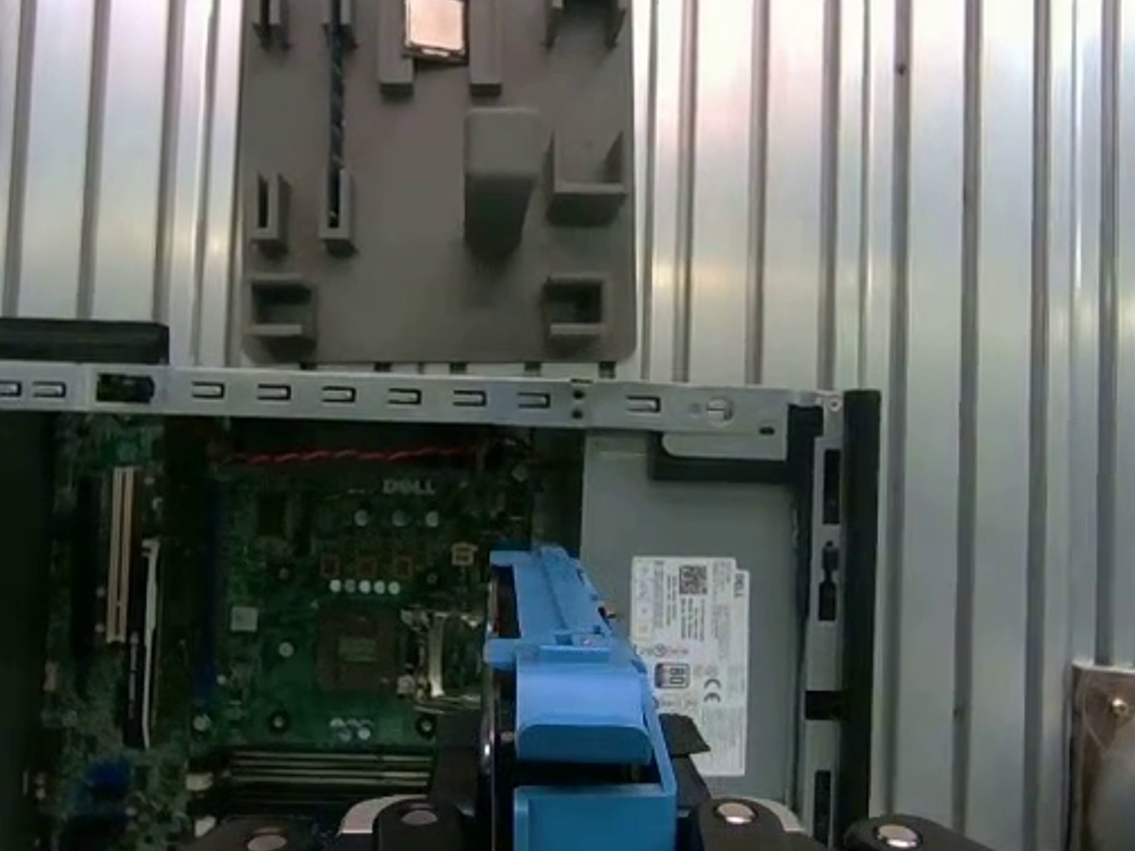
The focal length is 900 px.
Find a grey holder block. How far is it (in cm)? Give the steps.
Location: (441, 174)
Edge pixels: (239, 160), (633, 154)
Size in pixels = √((633 - 239)² + (160 - 154)²) = 394 px
Physical size ≈ 20.7 cm
Depth = focal length × physical size / size in pixels = 900 × 20.7 / 394 = 47.3 cm
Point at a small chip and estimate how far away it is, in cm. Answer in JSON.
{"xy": [244, 615], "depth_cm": 45.2}
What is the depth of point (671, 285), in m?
0.485
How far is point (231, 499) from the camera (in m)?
0.455
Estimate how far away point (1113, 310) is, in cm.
49.4
